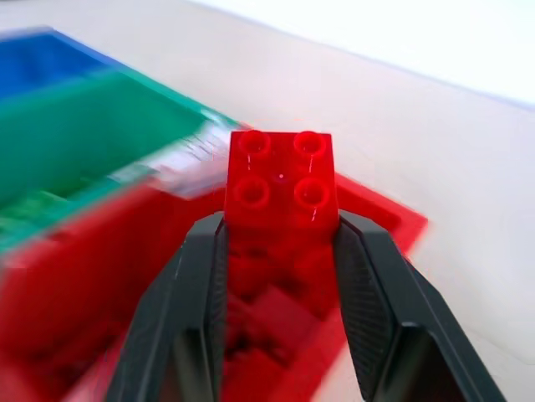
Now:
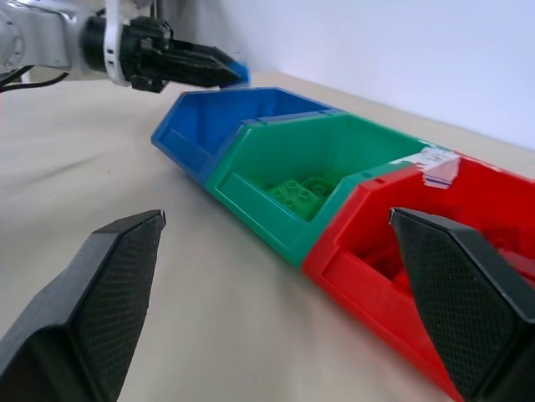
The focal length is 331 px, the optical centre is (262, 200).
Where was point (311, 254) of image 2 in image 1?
out of view
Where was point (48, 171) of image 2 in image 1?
out of view
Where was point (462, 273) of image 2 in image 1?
on the gripper
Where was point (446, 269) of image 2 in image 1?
on the gripper
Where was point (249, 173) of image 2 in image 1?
out of view
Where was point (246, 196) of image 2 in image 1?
out of view
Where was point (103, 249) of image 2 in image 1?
on the gripper
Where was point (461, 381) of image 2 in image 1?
on the gripper
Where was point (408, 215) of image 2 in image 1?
on the gripper
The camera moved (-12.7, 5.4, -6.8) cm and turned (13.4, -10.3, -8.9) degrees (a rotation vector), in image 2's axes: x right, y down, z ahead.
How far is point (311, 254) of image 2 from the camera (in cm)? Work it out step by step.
In image 1: out of view, so can't triangulate
Depth ≈ 20.1 cm
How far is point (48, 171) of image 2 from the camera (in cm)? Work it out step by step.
In image 1: out of view, so can't triangulate
Depth ≈ 34.7 cm
